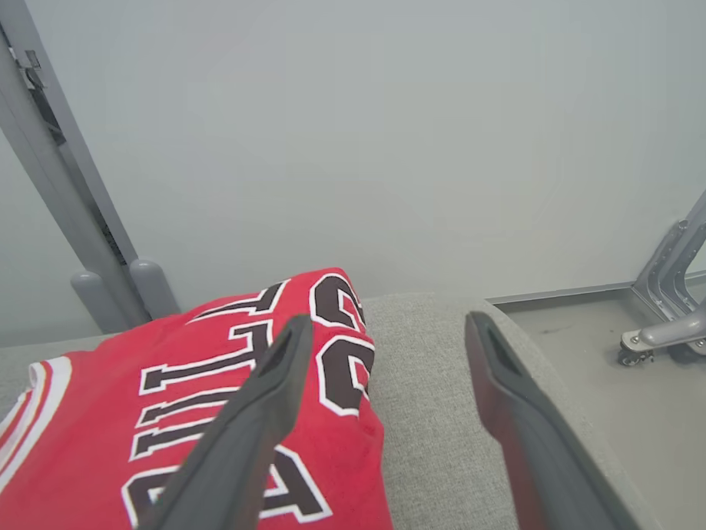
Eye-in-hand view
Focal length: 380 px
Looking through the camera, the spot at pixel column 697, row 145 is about fifty-nine centimetres away.
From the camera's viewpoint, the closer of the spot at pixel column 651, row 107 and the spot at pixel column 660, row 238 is the spot at pixel column 651, row 107.
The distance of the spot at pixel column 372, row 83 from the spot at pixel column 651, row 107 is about forty-three centimetres.
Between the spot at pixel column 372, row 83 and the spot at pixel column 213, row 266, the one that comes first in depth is the spot at pixel column 372, row 83.
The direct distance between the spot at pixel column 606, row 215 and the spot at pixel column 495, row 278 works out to twenty-three centimetres.
